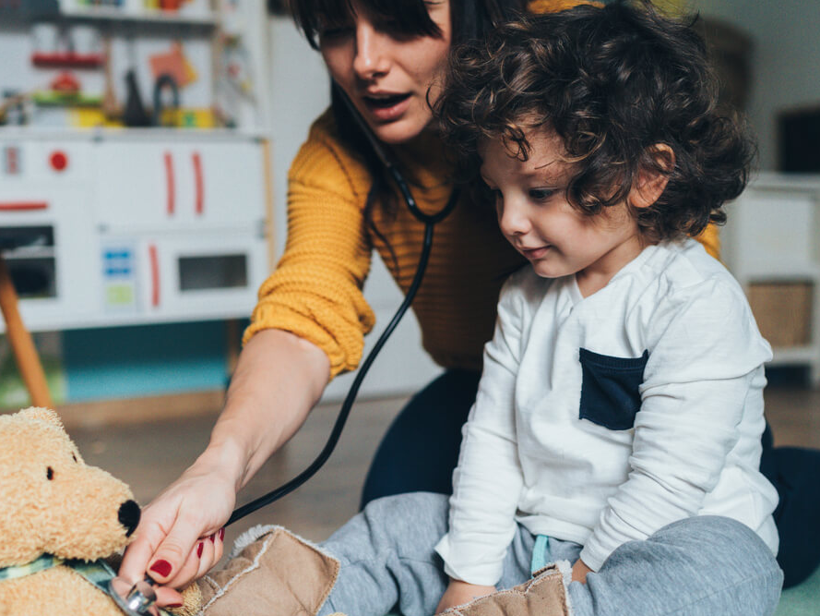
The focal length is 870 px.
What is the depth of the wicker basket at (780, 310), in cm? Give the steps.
Opposite edges: (780, 280), (780, 348)
Real span ≈ 22.9 cm
Apparent span = 348 - 280 = 68 px
Depth = focal length · real span / apparent span = 870 · 22.9 / 68 = 293.0 cm
